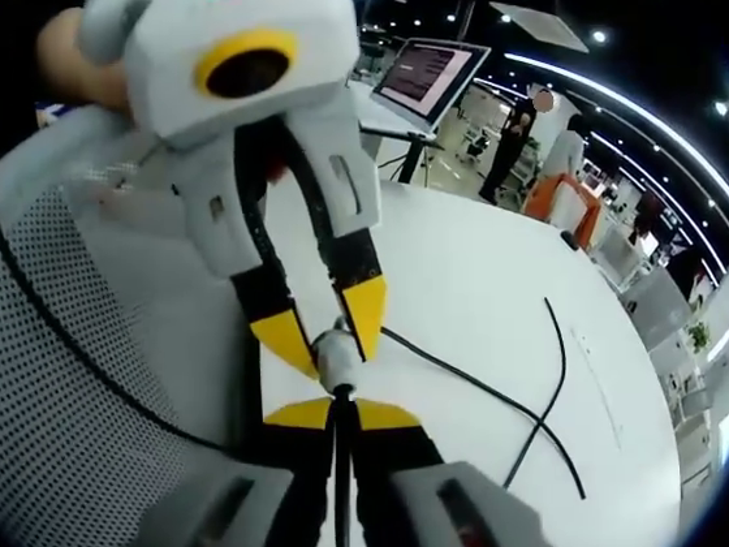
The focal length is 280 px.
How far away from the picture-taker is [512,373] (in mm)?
320

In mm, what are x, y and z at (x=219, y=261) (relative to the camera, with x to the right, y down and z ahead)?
(-61, -5, 104)

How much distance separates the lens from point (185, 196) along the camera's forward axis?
9.1 cm

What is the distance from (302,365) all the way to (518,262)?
22.51 inches

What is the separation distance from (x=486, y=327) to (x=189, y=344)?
376 millimetres

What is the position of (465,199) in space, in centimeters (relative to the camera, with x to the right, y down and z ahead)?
(28.0, -20.3, 70.6)

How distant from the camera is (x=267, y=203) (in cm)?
42.0

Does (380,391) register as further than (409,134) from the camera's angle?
No

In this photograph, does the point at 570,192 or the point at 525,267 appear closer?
the point at 525,267

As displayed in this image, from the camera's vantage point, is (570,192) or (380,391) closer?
(380,391)

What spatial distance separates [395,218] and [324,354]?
0.408 metres

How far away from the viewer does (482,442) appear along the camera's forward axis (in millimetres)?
238

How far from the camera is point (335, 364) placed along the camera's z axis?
0.123 m

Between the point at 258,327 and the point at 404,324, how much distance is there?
0.758ft

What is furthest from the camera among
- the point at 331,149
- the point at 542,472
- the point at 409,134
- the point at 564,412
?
the point at 409,134

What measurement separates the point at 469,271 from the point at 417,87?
17.58 inches

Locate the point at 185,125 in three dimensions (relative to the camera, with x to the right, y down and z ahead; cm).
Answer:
(-5.9, -5.1, 6.8)

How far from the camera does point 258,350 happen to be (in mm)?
249

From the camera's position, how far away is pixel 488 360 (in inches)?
12.82

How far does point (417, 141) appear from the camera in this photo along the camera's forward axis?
19.29 inches

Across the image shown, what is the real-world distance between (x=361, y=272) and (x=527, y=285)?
0.500 metres

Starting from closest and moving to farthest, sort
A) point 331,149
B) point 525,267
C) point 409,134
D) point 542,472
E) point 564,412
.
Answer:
point 331,149
point 542,472
point 564,412
point 409,134
point 525,267

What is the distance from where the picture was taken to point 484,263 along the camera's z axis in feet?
1.618
